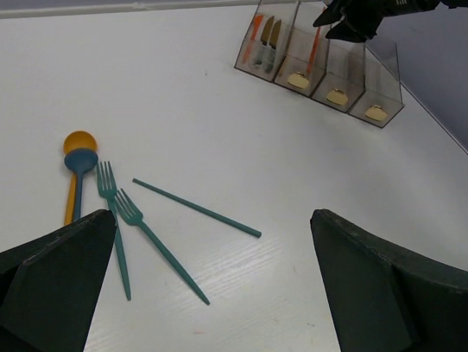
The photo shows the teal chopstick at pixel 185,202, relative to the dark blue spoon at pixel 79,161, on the right.
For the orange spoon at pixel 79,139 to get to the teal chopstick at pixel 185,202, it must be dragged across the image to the right.
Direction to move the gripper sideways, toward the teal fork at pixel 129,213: left.
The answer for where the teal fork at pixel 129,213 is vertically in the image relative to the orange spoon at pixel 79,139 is down.
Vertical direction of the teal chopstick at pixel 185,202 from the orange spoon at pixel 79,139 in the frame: down
